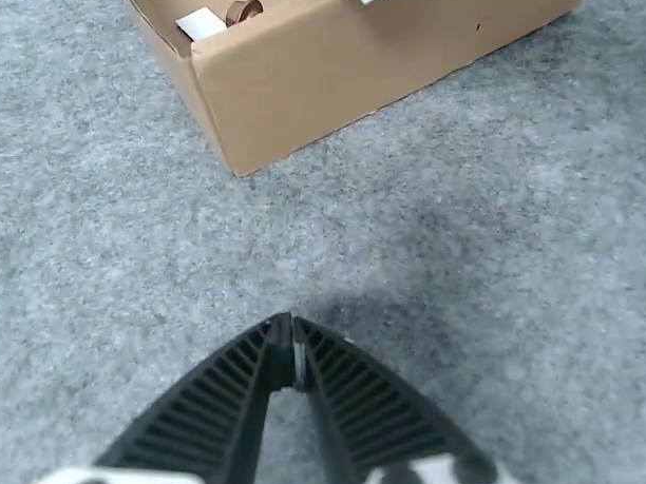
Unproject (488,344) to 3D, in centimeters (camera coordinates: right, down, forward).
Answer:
(5.7, 3.6, 16.6)

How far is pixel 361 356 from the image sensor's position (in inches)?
4.33

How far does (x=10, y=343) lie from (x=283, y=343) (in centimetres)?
11.8

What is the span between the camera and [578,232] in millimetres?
183

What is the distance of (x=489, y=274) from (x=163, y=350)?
0.399ft

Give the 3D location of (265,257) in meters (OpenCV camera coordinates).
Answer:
(-0.022, 0.006, 0.183)

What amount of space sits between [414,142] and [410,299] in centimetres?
7.0

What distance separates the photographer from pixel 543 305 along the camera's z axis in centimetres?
17.1

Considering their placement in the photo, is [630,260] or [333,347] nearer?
[333,347]

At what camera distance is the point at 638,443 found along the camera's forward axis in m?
0.15

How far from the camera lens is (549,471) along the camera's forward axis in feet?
0.49

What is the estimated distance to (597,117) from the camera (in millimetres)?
205

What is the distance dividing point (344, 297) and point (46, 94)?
0.564 ft

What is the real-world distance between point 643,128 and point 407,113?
0.10 meters

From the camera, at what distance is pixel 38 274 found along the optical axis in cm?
18.4

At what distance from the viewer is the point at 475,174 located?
19.5 centimetres

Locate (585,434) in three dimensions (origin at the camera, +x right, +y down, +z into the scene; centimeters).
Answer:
(8.4, 6.2, 15.2)

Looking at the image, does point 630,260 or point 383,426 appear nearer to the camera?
point 383,426

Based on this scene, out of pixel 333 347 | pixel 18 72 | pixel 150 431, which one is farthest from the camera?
pixel 18 72

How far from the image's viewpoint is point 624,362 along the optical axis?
16.1 cm

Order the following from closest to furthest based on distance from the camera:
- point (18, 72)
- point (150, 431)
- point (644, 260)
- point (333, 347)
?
point (150, 431), point (333, 347), point (644, 260), point (18, 72)

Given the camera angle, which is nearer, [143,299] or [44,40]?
[143,299]

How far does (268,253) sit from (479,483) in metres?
0.12
